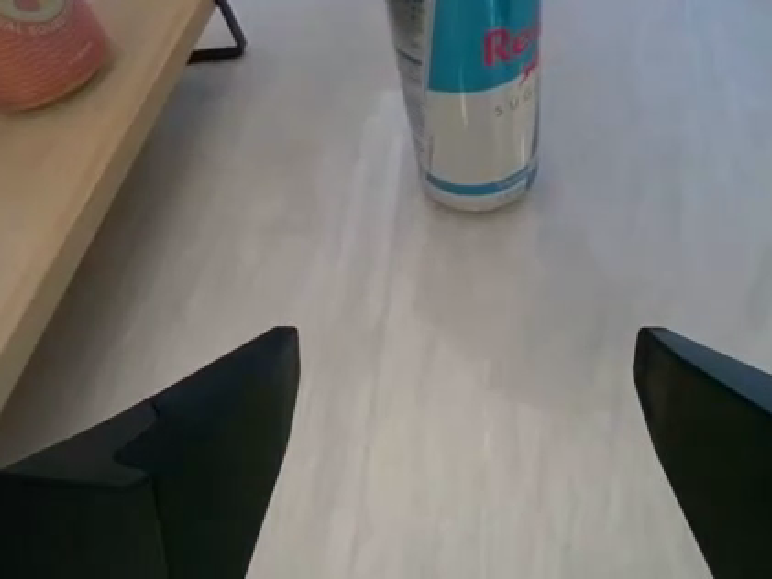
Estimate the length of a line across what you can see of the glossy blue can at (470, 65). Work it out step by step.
True size ≈ 4.8 cm
Edges: (398, 65), (538, 65)
Size in pixels = 538 − 398 = 140 px
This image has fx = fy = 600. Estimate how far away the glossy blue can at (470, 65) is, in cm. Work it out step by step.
Distance = focal length × true size / size in pixels = 600 × 4.8 / 140 = 20.6 cm
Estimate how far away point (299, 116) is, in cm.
31.3
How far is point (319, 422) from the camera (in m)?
0.208
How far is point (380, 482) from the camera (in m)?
0.193
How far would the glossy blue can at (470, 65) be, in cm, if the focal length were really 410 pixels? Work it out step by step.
Distance = focal length × true size / size in pixels = 410 × 4.8 / 140 = 14.1 cm
